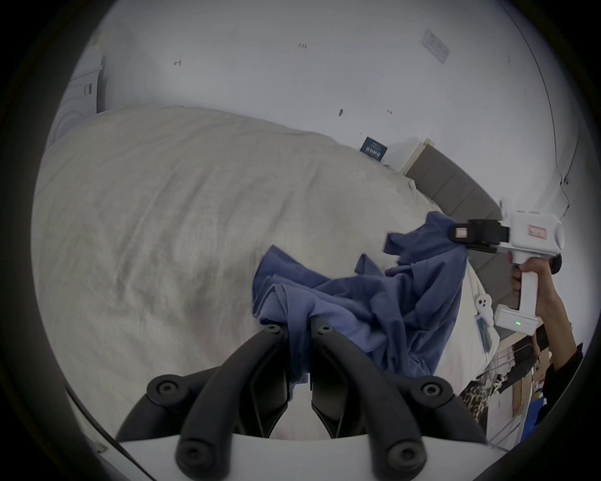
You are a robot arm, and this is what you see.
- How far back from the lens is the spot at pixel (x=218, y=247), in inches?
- approx. 9.2 in
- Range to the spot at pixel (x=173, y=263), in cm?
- approx. 19.0 cm
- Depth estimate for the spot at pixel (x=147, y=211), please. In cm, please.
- approx. 21.1 cm
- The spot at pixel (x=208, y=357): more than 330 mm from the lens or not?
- no
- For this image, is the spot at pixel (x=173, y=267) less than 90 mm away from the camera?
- no
